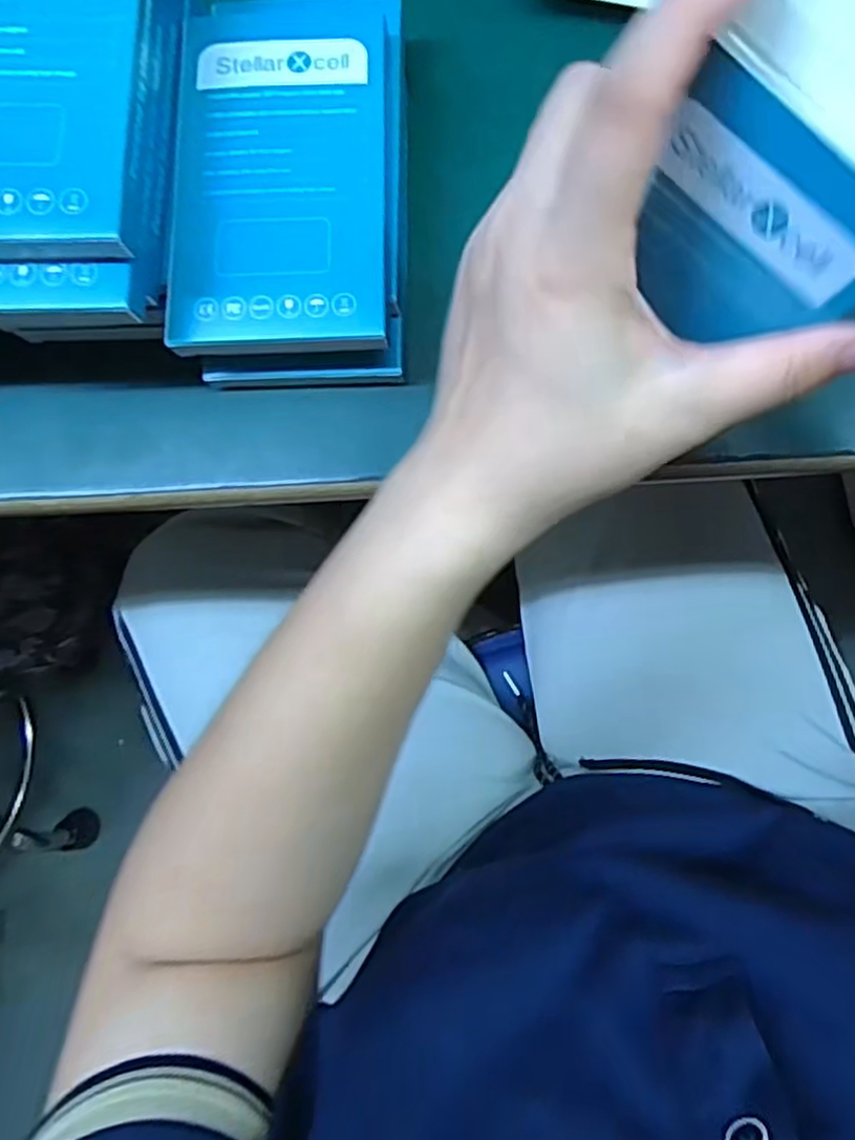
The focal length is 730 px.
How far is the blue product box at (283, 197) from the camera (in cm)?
27.7
